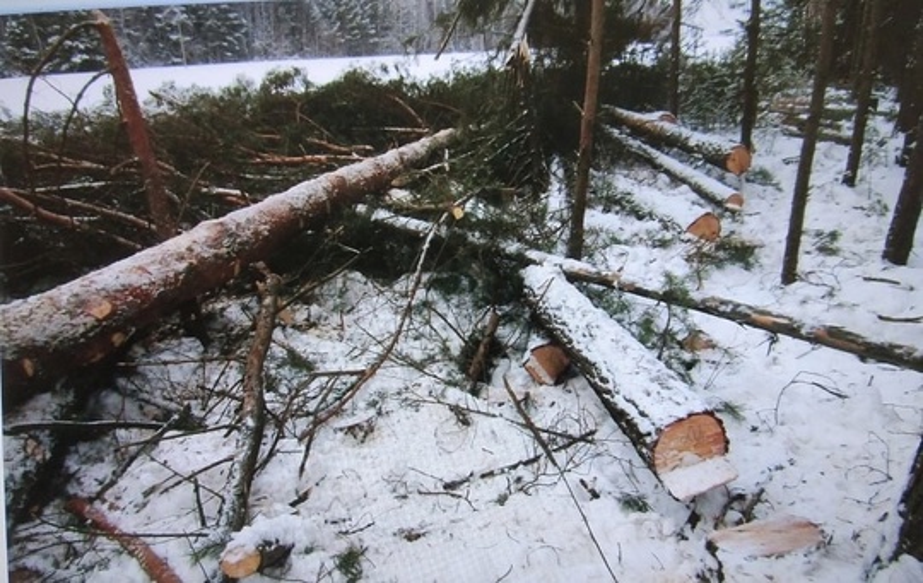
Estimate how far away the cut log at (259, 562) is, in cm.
158.1
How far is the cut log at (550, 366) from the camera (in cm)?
246.9
